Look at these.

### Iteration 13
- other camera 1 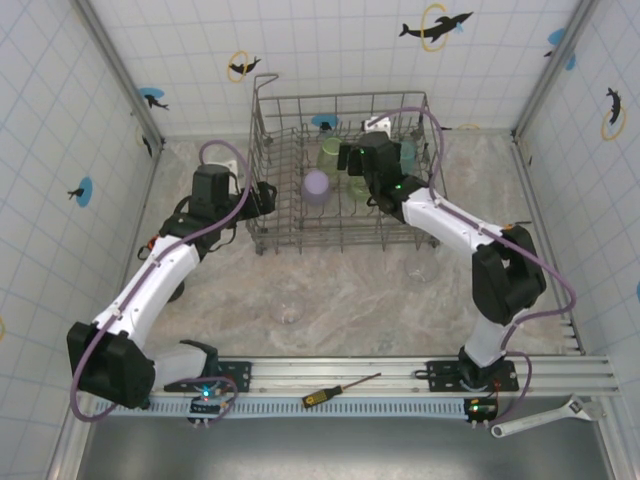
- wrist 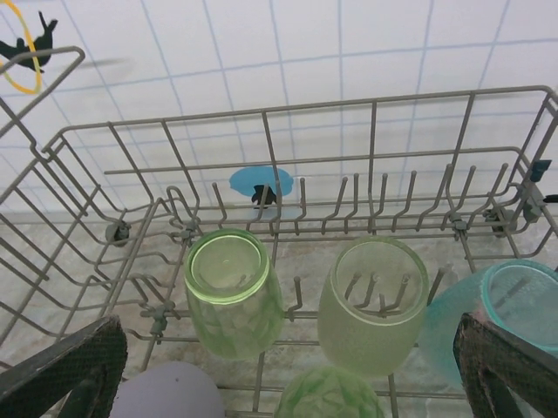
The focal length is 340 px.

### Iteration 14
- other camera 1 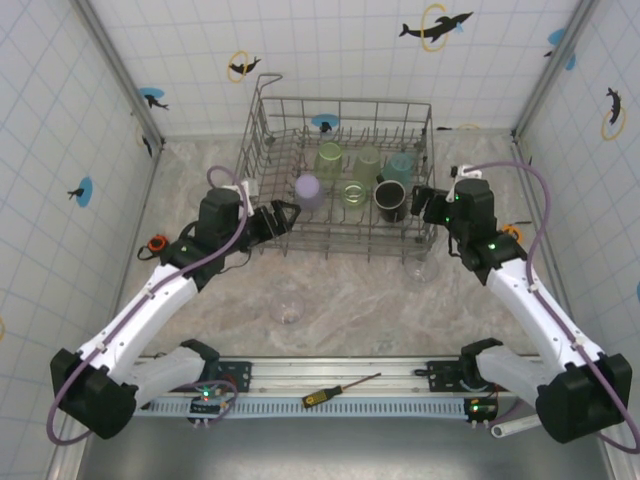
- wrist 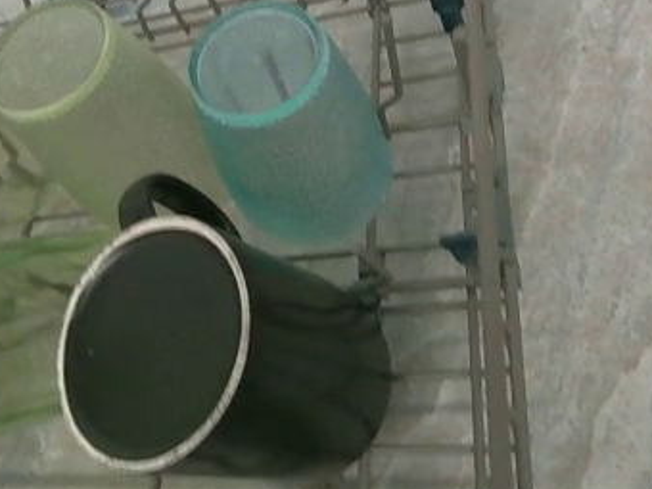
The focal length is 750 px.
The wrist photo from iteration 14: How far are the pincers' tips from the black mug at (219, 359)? 12.7 centimeters
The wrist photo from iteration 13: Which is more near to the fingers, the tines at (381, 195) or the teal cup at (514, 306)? The teal cup
